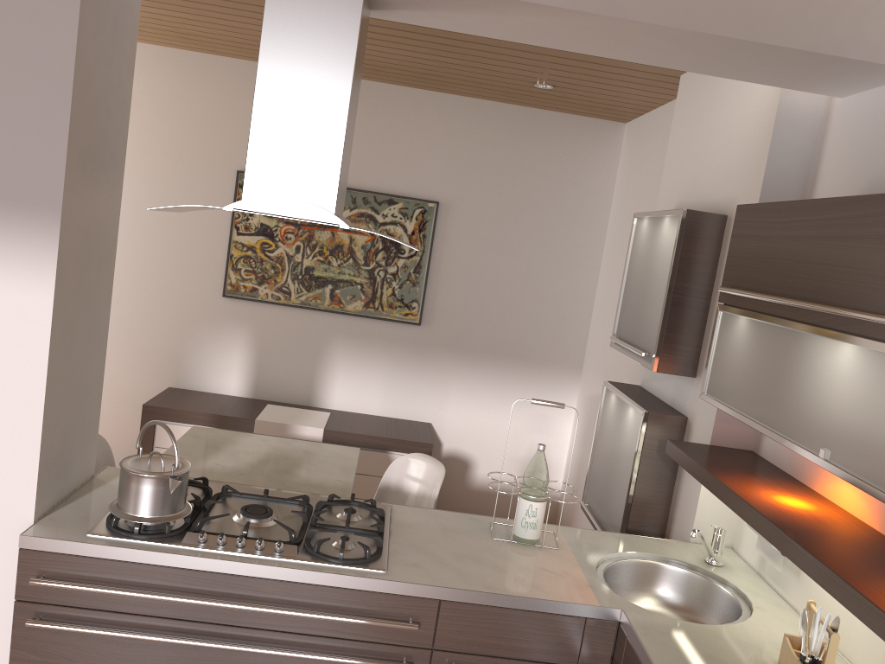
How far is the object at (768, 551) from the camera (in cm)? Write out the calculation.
Opposite edges: (756, 541), (782, 565)
Actual size ≈ 10.9 cm
Size in the image = √((782 − 756)² + (565 − 541)²) = 35 px
Focal length ≈ 770 px
Distance = focal length × actual size ÷ size in the image = 770 × 10.9 ÷ 35 = 239.8 cm
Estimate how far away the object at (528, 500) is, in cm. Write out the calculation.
Opposite edges: (542, 443), (525, 544)
Actual size ≈ 32.2 cm
Size in the image = √((542 − 525)² + (544 − 443)²) = 102 px
Distance = focal length × actual size ÷ size in the image = 770 × 32.2 ÷ 102 = 243.1 cm
